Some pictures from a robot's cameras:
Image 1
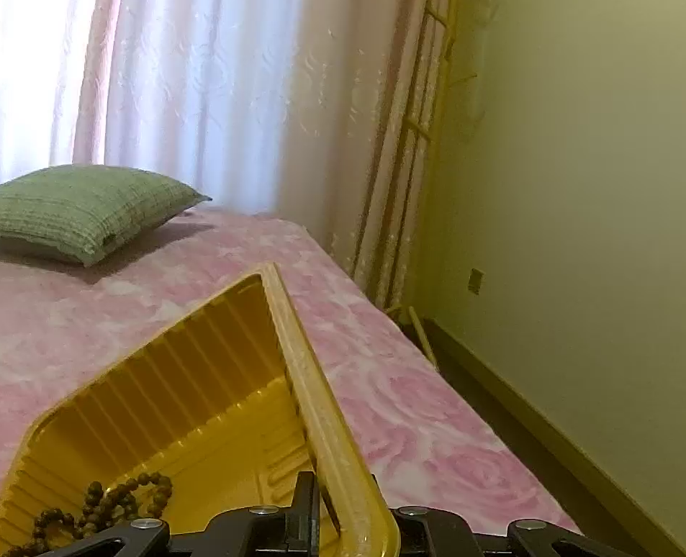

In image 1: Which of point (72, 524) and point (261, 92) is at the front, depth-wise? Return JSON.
{"answer": "point (72, 524)"}

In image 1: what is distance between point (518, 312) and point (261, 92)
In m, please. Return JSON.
{"answer_m": 1.19}

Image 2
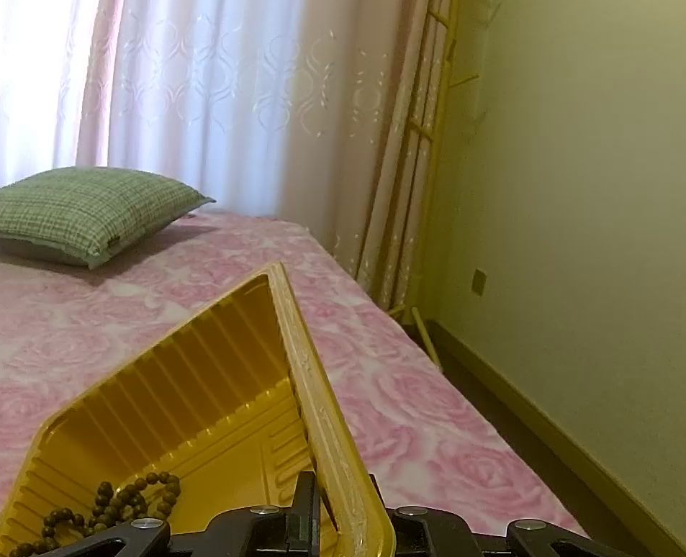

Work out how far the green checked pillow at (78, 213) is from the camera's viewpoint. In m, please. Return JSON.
{"answer_m": 0.84}

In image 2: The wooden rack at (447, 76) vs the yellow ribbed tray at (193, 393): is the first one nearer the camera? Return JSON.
{"answer": false}

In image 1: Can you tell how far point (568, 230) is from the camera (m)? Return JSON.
{"answer_m": 1.53}

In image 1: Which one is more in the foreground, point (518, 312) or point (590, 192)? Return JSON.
{"answer": "point (590, 192)"}

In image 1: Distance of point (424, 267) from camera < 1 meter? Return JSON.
{"answer": false}

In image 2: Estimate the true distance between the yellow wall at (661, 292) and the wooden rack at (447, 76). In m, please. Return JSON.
{"answer_m": 1.20}

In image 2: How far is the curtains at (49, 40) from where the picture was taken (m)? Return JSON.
{"answer_m": 1.61}

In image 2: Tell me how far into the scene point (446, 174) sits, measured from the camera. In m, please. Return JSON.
{"answer_m": 2.16}

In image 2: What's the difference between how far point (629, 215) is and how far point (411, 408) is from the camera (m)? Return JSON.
{"answer_m": 0.81}

